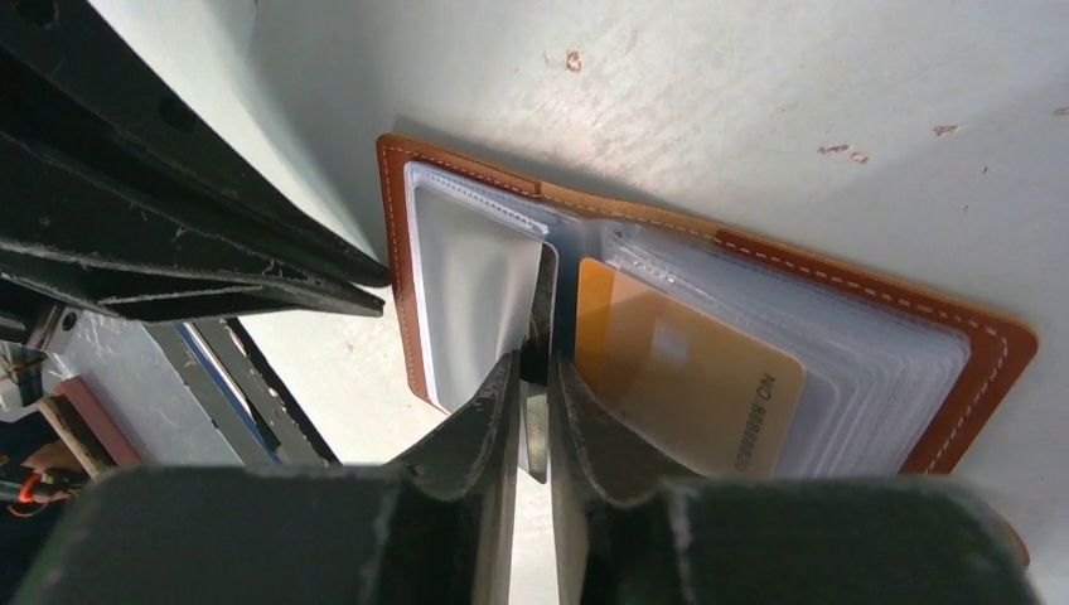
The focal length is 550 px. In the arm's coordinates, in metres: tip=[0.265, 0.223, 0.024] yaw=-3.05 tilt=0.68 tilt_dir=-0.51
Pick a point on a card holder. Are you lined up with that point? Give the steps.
Card holder: at (1000, 339)
Where the gripper would land if it went straight down: (533, 364)
Error right in the picture: about 0.092 m
Error up in the picture: about 0.037 m
Picture right, in the arm's axes = (cos(yaw), sin(yaw)) = (cos(-3.05), sin(-3.05)) = (-0.996, -0.091)
Picture up, in the arm's axes = (-sin(yaw), cos(yaw)) = (0.091, -0.996)
Move = error right * picture right + error up * picture up = 0.092 * (-0.996, -0.091) + 0.037 * (0.091, -0.996) = (-0.088, -0.045) m
Target = tip + move = (0.265, 0.223) + (-0.088, -0.045) = (0.177, 0.178) m
Length of the move = sqrt((-0.088)^2 + (-0.045)^2) = 0.099 m
Lined up (within 0.02 m)? 0.099 >= 0.02, so no
